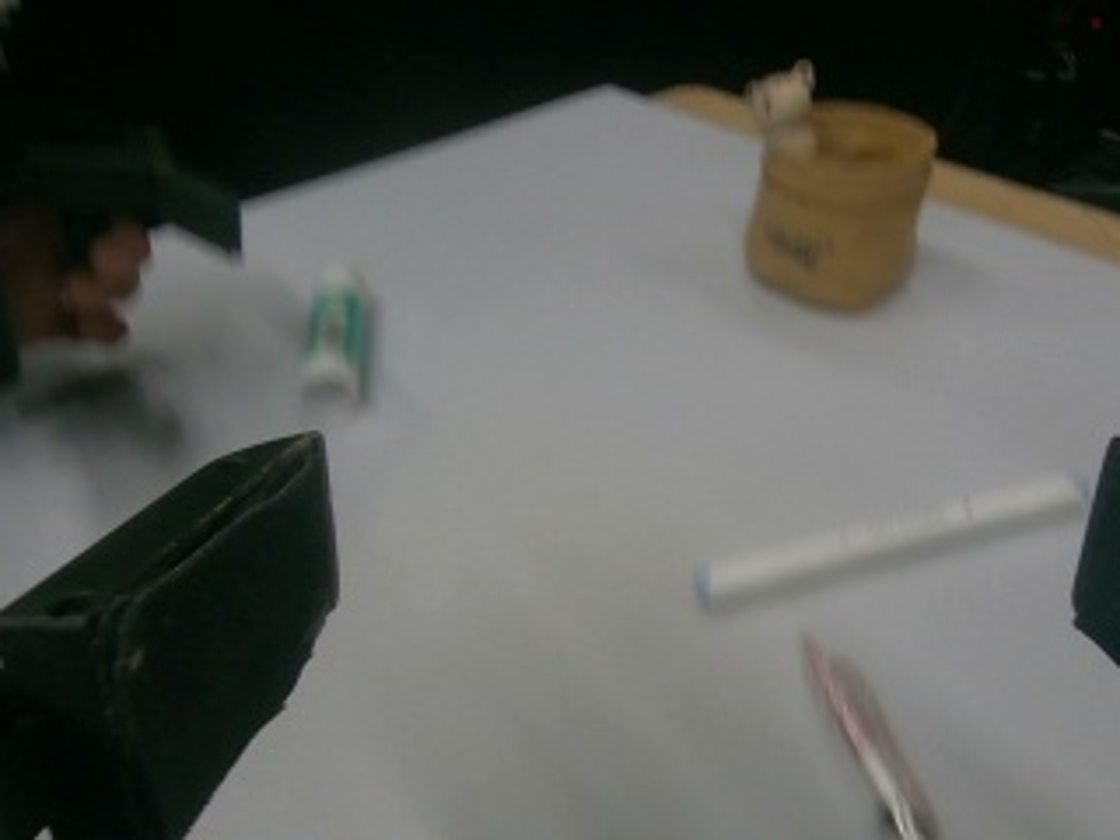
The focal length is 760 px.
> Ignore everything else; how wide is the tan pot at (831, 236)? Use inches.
Around 2.9 in across.
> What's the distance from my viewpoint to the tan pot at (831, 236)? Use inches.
Approximately 13.8 in.
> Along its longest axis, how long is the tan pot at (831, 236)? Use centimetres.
Somewhere around 10.6 cm.
